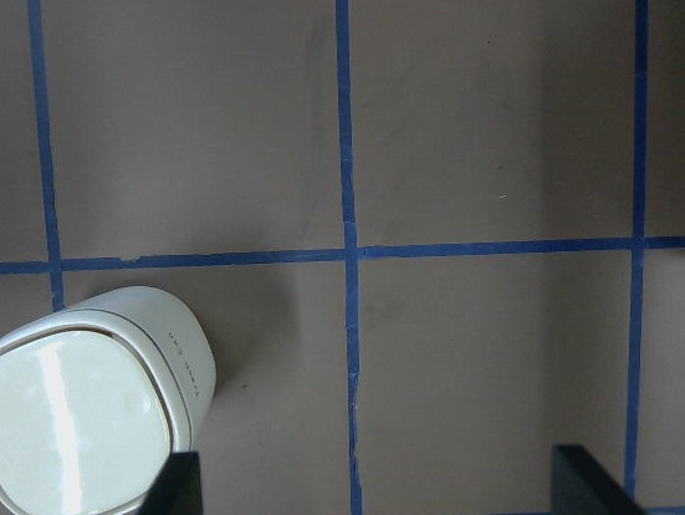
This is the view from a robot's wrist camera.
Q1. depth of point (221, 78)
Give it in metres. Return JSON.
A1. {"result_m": 0.452}

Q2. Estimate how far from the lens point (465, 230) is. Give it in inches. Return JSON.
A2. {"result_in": 18.6}

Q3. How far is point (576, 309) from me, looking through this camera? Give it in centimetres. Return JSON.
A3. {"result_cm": 48.3}

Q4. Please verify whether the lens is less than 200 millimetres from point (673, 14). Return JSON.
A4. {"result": false}

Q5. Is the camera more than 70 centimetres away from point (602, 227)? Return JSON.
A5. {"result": false}

